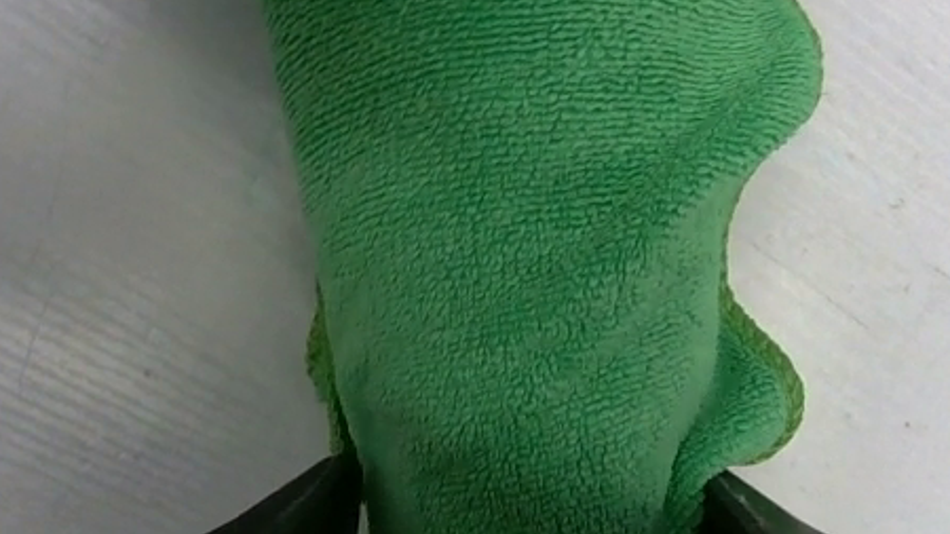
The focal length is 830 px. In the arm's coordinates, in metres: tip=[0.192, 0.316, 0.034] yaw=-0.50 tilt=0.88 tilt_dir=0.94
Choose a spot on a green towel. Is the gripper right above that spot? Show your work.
Green towel: at (539, 100)
Where the gripper would land: (517, 478)
Error right in the picture ≈ -0.004 m
Error up in the picture ≈ 0.055 m
Picture right, in the arm's axes = (cos(yaw), sin(yaw)) = (cos(-0.50), sin(-0.50)) = (0.878, -0.479)
Picture up, in the arm's axes = (-sin(yaw), cos(yaw)) = (0.479, 0.878)
Move = error right * picture right + error up * picture up = -0.004 * (0.878, -0.479) + 0.055 * (0.479, 0.878) = (0.023, 0.050) m
Goal = tip + move = (0.192, 0.316) + (0.023, 0.050) = (0.215, 0.366) m
Distance to move = sqrt(0.023^2 + 0.050^2) = 0.055 m
Lined up (within 0.02 m)? 0.055 >= 0.02, so no
